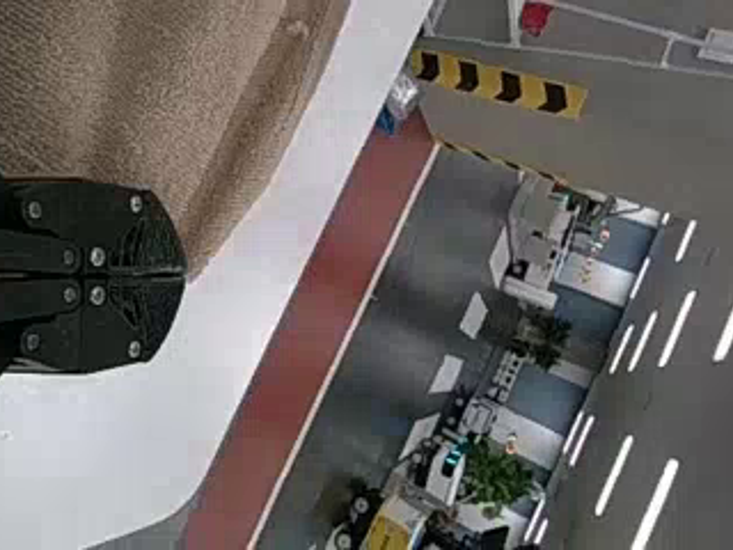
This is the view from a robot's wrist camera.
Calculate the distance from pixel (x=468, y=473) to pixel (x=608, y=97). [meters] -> 7.53 m
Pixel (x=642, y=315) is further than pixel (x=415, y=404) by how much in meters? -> 4.96 m
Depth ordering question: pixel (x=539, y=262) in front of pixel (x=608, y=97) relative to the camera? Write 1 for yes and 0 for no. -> 0
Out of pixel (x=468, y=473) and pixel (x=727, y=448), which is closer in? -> pixel (x=727, y=448)
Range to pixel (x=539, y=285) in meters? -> 9.04 m
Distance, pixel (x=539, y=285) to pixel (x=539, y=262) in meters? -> 0.62 m
